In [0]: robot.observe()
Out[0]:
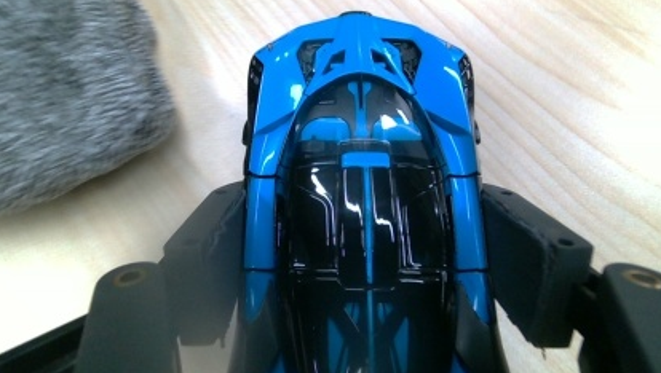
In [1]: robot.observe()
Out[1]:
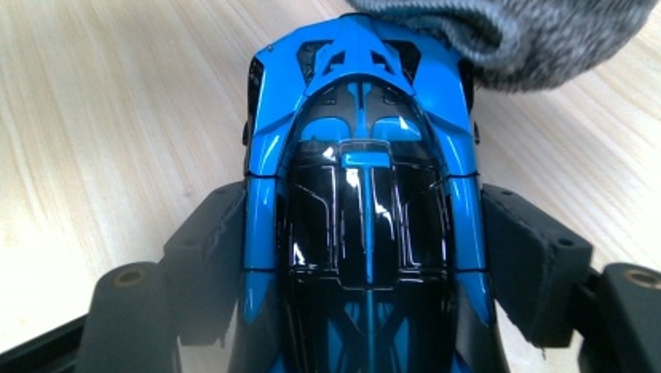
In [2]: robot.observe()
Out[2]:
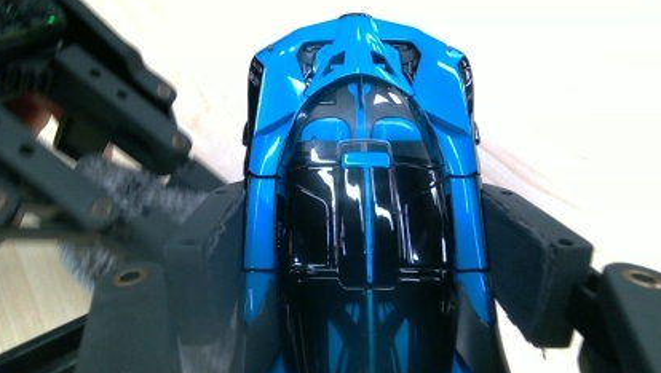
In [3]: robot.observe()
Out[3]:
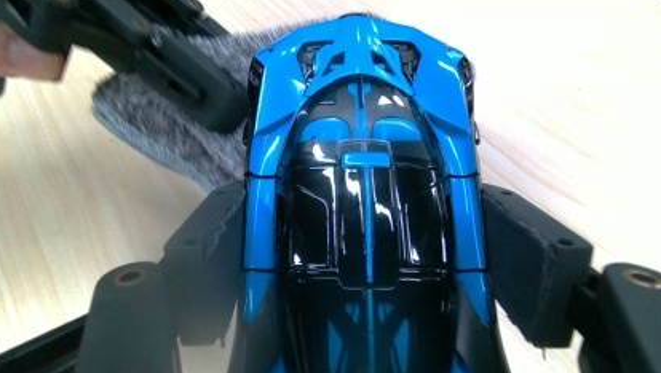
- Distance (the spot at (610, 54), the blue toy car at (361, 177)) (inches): 11
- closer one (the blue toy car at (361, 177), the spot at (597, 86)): blue toy car at (361, 177)
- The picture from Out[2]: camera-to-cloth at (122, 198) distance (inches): 4
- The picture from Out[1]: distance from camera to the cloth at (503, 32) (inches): 4
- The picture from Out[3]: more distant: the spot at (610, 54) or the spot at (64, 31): spot at (610, 54)
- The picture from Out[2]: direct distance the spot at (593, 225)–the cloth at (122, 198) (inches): 9
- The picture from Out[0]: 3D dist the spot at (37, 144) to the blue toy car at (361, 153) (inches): 4
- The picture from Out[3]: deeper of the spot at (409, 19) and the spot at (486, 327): spot at (409, 19)
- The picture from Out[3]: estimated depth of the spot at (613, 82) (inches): 10
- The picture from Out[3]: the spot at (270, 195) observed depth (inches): 3
